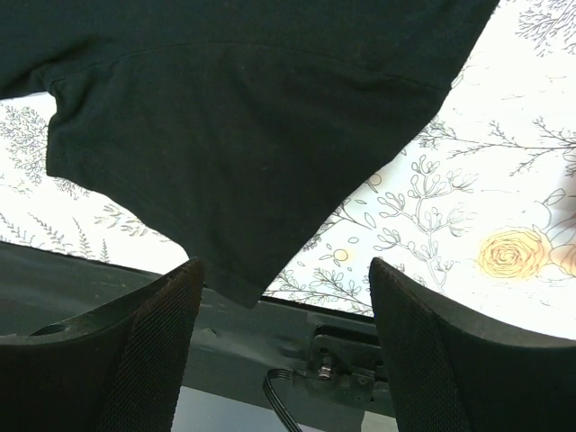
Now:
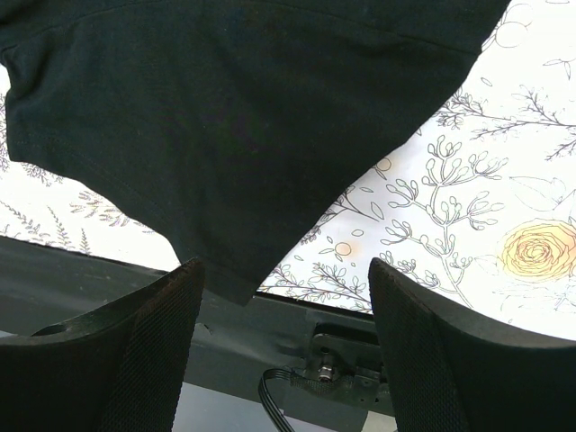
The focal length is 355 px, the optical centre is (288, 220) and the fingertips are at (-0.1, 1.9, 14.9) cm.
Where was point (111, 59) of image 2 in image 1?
[144, 90]
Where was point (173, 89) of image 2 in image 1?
[195, 115]
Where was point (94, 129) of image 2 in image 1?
[124, 148]
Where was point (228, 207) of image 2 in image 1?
[239, 217]
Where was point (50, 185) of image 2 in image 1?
[78, 199]
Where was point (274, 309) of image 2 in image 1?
[278, 312]
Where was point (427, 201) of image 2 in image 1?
[413, 211]
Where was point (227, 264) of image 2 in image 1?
[236, 269]
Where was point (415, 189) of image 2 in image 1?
[402, 201]
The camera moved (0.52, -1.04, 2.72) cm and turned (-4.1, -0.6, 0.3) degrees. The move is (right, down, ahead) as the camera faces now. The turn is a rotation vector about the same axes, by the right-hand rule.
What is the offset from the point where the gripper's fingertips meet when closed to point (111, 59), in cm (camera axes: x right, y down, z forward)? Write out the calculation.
In image 1: (144, 90)
Lens distortion: small
With the camera's turn undone = (144, 90) rotated by (4.1, 0.6, -0.3) degrees = (143, 62)
Shift in x = 143 - 111 = 32 px
Pixels from centre = 143 - 288 = -145 px
Depth = (focal length · move right - pixels from centre · move ahead) / shift = (355 · 0.52 - (-145) · 2.72) / 32 = (184.6 - (-394.4)) / 32 = 579 / 32 = 18.1 cm
Right of the camera ≈ -9.2 cm
Down from the camera ≈ -8.3 cm
From the fingertips = (right, down, depth) - fingertips = (-9.2, -8.3, 18.1) - (-0.1, 1.9, 14.9) = (-9.1, -10.2, 3.2) cm
Would closing now pinch that exact spot? no
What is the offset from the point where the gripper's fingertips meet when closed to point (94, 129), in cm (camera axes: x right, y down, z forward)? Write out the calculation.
In image 1: (124, 148)
Lens distortion: small
With the camera's turn undone = (124, 148) rotated by (4.1, 0.6, -0.3) degrees = (125, 122)
Shift in x = 125 - 94 = 31 px
Pixels from centre = 125 - 288 = -163 px
Depth = (focal length · move right - pixels from centre · move ahead) / shift = (355 · 0.52 - (-163) · 2.72) / 31 = (184.6 - (-443.36)) / 31 = 627.96 / 31 = 20.3 cm
Right of the camera = (x - centre x) · depth / focal length = (94 - 288) · 20.3 / 355 = -11.1 cm
Down from the camera = (y - centre y) · depth / focal length = (129 - 220) · 20.3 / 355 = -5.2 cm
From the fingertips = (right, down, depth) - fingertips = (-11.1, -5.2, 20.3) - (-0.1, 1.9, 14.9) = (-11.0, -7.1, 5.4) cm
Would closing now pinch that exact spot? no
